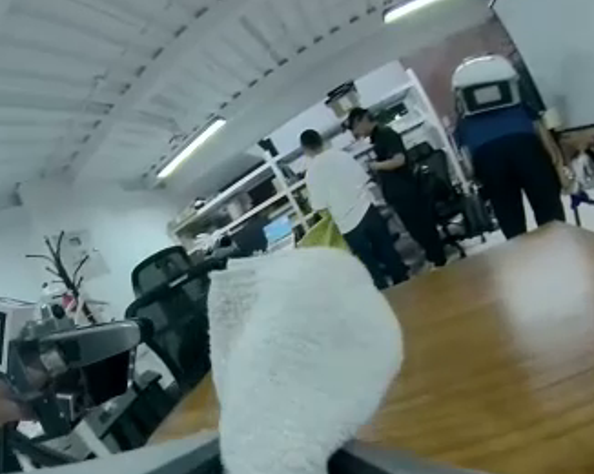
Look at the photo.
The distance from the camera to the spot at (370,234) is 225.2 cm.
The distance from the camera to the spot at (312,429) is 6.0 cm.
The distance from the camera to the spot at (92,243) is 269.8 cm.
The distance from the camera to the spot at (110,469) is 5.1 cm.
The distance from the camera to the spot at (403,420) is 27.0 cm.
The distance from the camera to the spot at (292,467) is 5.7 cm.
